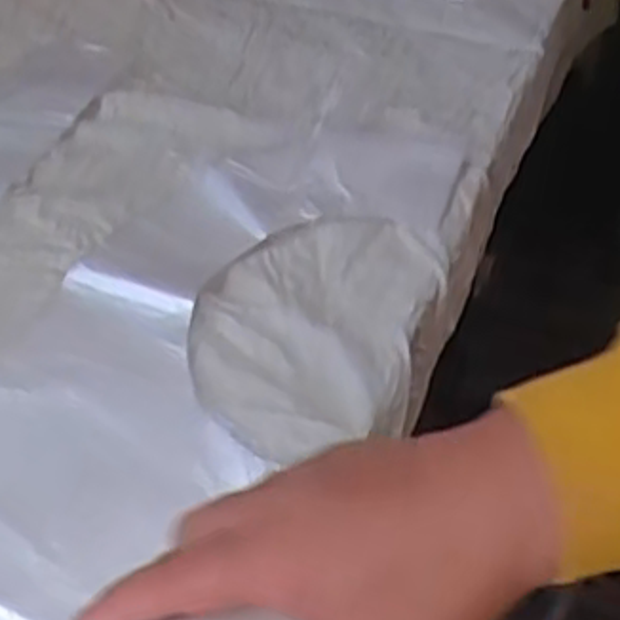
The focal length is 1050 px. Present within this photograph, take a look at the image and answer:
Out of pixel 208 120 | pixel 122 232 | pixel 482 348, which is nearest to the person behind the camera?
pixel 122 232

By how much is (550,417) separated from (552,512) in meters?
0.033

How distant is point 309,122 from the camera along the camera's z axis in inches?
24.05

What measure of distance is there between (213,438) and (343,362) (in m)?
0.073

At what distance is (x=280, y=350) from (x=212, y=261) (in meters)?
0.068

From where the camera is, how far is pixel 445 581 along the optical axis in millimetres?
330

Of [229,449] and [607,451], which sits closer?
[607,451]

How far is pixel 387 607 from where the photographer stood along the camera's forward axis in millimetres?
331

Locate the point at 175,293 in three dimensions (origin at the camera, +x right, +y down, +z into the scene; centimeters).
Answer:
(-6.6, -0.8, 52.4)

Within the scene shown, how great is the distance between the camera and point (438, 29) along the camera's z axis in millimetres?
682

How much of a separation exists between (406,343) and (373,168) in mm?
127

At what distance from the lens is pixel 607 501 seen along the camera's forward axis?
12.81 inches

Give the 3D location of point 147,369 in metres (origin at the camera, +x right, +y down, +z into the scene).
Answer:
(-0.076, 0.028, 0.495)

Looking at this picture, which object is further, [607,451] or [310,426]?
[310,426]

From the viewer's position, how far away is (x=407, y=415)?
0.511 metres

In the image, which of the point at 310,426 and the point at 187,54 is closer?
the point at 310,426

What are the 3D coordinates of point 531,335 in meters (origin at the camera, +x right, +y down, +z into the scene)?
(0.159, 0.018, 0.747)

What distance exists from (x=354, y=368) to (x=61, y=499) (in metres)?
0.143

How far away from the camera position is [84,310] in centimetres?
52.1

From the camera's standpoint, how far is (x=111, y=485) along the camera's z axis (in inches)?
17.87

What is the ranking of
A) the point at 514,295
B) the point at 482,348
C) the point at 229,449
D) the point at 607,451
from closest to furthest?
1. the point at 607,451
2. the point at 229,449
3. the point at 482,348
4. the point at 514,295

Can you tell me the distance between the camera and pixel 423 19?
69.6 cm

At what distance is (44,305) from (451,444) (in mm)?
250
